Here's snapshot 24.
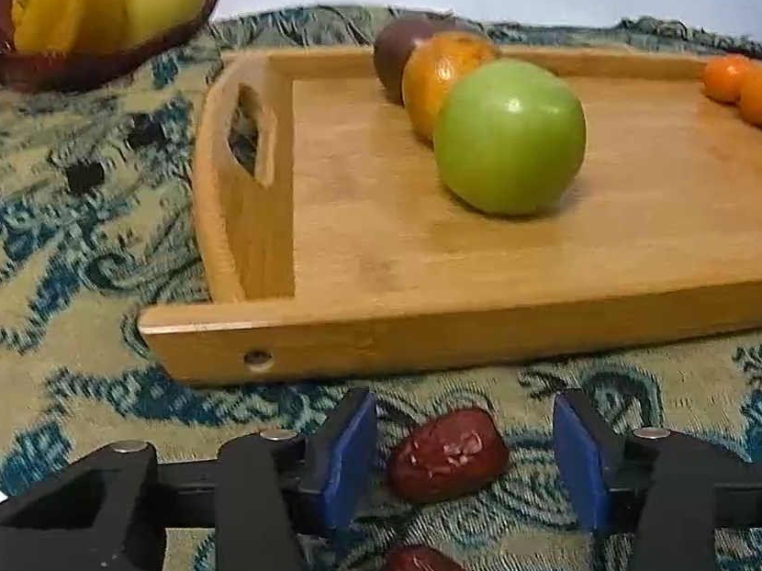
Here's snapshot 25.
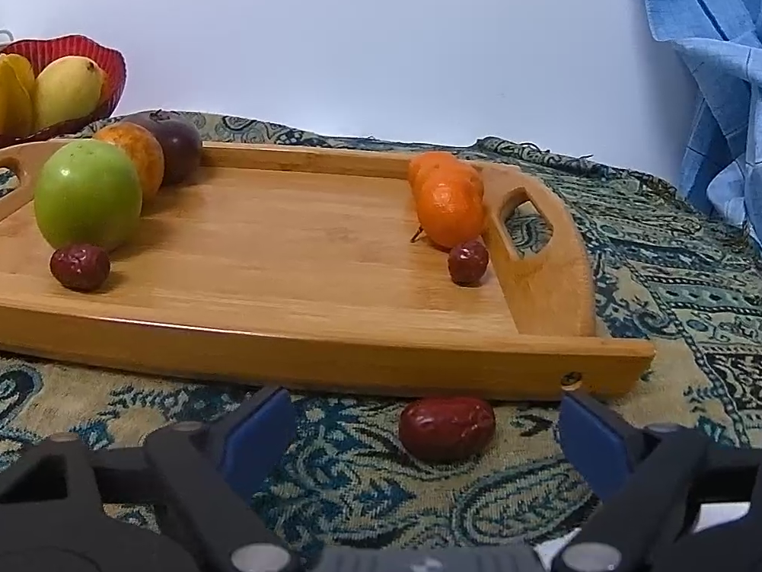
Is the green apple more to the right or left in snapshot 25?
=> Left
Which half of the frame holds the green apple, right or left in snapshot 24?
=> Right
